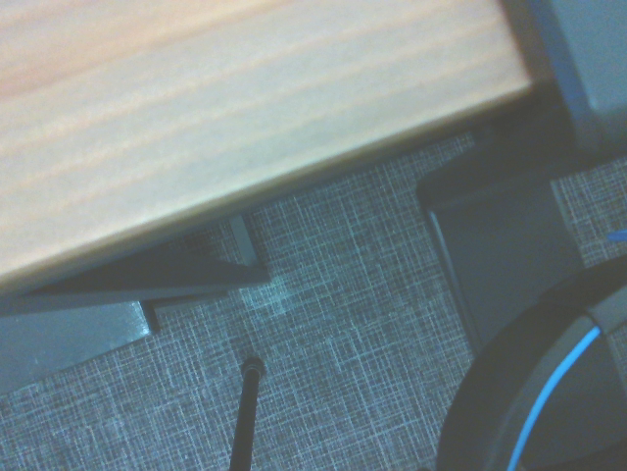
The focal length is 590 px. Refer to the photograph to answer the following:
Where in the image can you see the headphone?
[548, 391]

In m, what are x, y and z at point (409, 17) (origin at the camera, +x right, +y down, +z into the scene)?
(0.013, -0.030, 0.084)

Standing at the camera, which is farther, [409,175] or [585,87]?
[409,175]

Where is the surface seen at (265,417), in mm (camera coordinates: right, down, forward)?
(-68, 258, 823)

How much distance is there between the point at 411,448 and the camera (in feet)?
2.696

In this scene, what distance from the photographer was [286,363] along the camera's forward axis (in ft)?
2.712

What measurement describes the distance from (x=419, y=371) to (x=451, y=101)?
30.83 inches

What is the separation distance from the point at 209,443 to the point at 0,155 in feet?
2.657

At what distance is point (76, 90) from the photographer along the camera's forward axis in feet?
0.273

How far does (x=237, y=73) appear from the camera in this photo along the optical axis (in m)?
0.083

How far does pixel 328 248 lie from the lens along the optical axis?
83.2 centimetres

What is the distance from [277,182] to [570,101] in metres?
0.040

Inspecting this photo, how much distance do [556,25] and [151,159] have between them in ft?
0.183

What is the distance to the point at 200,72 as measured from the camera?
8.3 centimetres

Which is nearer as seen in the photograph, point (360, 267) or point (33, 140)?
point (33, 140)

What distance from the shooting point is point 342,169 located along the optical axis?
0.090 metres

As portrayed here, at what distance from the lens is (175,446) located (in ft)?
2.715
